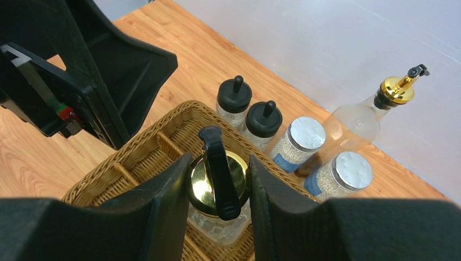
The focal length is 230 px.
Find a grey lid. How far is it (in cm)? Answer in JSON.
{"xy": [353, 168], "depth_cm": 33.4}
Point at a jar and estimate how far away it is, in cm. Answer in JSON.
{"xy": [301, 141], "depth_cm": 34.5}
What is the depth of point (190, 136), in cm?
48.1
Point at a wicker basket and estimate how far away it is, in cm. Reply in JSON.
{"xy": [144, 157], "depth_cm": 44.4}
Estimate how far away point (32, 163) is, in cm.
42.1
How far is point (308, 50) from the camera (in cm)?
49.9
